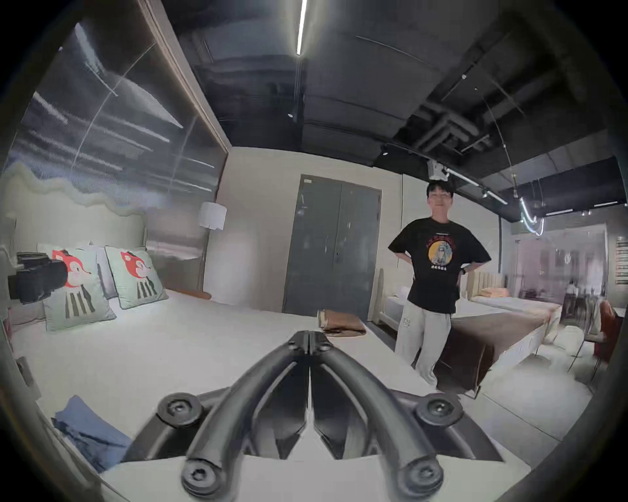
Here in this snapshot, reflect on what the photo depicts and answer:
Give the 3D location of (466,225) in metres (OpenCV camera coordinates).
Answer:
(3.502, -0.611, 3.298)

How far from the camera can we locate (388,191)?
312.5 cm

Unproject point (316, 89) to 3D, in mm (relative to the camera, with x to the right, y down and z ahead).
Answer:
(27, -1810, 1551)

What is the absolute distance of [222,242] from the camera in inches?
109.52

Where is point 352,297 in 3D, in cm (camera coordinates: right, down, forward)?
(64.8, 76.3, 301.2)

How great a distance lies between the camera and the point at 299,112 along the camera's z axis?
6.618 feet

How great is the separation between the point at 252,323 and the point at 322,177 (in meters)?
2.664

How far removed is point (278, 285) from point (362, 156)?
2595 mm

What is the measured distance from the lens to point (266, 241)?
286.7 cm

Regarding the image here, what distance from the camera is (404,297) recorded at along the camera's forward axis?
249.3cm

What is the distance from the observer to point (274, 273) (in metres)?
2.868

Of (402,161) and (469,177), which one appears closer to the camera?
(469,177)

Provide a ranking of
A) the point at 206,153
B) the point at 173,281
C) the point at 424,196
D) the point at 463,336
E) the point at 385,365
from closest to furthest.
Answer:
1. the point at 385,365
2. the point at 463,336
3. the point at 173,281
4. the point at 206,153
5. the point at 424,196

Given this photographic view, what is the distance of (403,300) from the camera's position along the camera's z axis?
2.449 m

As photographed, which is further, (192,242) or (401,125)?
(192,242)

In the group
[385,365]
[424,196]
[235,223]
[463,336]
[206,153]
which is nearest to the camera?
[385,365]

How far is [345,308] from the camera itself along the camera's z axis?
117.95 inches

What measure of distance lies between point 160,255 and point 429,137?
4.631 metres

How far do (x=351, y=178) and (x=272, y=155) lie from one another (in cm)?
144.7

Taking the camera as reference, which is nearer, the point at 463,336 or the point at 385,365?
the point at 385,365

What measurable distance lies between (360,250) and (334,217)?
2.267ft

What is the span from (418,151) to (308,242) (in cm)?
231.5

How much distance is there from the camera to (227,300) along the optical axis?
9.022ft
